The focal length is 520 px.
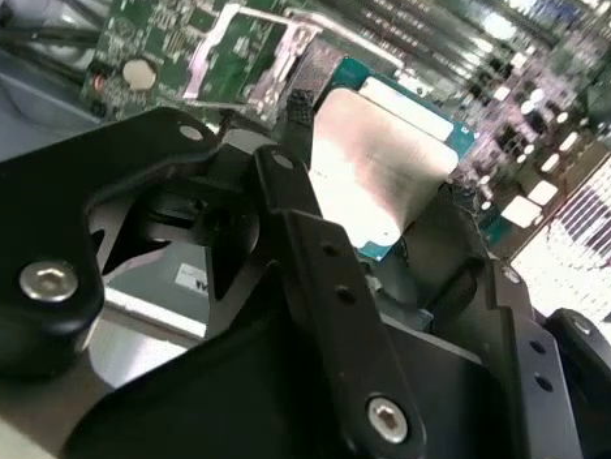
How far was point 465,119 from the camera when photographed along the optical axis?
1.108 feet

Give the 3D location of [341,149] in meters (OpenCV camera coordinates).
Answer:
(0.010, -0.022, 0.143)

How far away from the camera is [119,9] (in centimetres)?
30.8

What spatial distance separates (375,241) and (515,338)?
73 millimetres

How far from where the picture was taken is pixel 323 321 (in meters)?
0.072

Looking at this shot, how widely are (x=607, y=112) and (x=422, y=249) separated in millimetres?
247

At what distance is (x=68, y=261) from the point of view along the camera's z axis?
6.8 centimetres

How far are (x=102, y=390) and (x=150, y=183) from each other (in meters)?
0.040

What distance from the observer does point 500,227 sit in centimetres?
37.4

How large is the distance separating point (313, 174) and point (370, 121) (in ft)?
0.073

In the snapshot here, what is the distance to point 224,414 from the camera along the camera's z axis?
0.063m

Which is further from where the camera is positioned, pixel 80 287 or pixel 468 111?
pixel 468 111

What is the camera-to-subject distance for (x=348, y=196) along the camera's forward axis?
15.1 cm

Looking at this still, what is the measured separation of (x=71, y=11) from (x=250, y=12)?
13.9cm

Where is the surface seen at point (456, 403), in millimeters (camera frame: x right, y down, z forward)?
(23, 26, 78)

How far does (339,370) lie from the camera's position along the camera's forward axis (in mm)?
65

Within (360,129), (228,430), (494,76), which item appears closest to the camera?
(228,430)

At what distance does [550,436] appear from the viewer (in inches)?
2.85

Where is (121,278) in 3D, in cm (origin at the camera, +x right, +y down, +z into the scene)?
(-8.4, 2.2, 24.3)

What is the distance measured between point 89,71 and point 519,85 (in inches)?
10.62

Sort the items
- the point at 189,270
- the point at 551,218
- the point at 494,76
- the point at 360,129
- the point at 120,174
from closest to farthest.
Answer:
the point at 120,174
the point at 360,129
the point at 189,270
the point at 494,76
the point at 551,218

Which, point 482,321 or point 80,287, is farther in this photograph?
point 482,321

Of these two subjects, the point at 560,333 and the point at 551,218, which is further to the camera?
the point at 551,218
